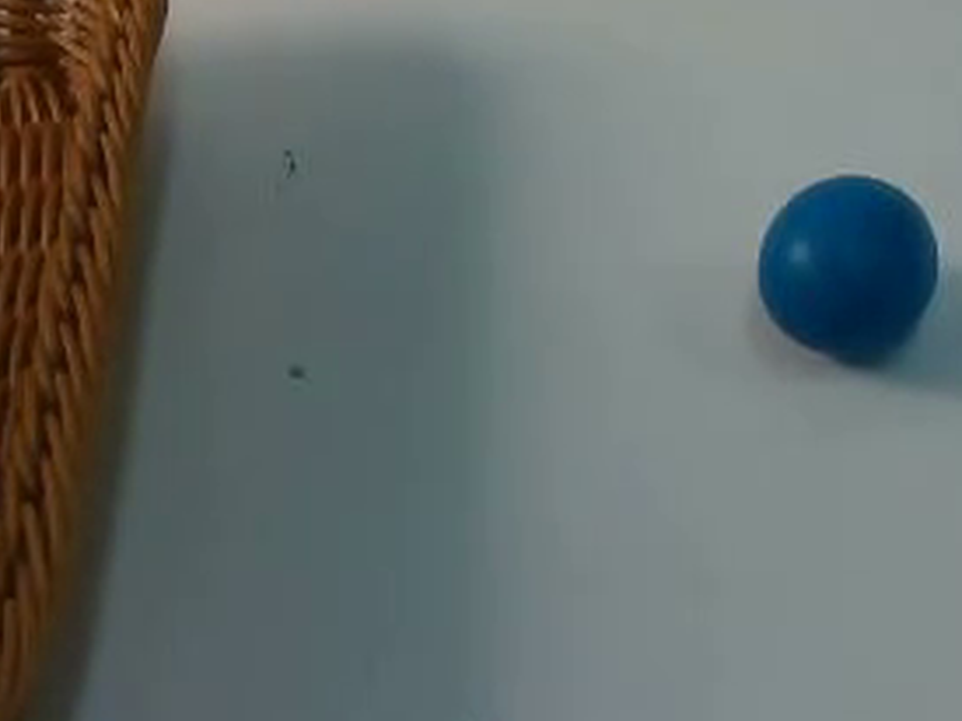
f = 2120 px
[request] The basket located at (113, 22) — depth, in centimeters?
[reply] about 50.8 centimeters
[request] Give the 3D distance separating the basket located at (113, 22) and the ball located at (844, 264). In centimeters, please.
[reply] about 18.2 centimeters
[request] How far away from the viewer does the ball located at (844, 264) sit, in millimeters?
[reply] about 485 millimeters
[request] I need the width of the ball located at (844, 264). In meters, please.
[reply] about 0.042 meters
